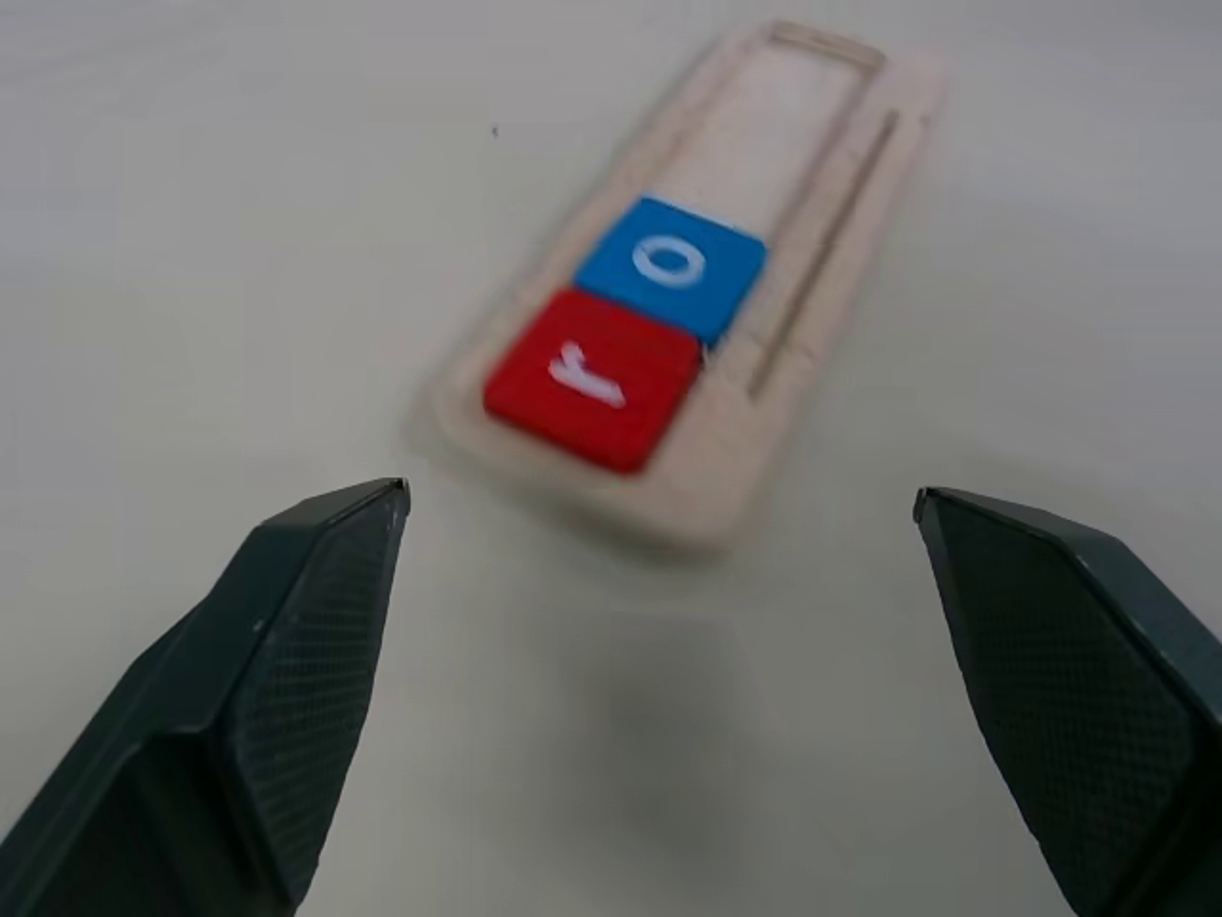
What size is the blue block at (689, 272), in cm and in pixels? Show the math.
Real size ~ 3.1 cm
Endpoints: (607, 235), (743, 297)
Size in pixels = sqrt((743 - 607)**2 + (297 - 235)**2) = 149 px
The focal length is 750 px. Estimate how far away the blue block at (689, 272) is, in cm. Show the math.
Depth = focal length * real size / size in pixels = 750 * 3.1 / 149 = 15.6 cm
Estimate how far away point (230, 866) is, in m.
0.062
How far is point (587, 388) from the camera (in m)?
0.132
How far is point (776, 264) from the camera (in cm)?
16.0
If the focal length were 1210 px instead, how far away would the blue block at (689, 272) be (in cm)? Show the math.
Depth = focal length * real size / size in pixels = 1210 * 3.1 / 149 = 25.2 cm
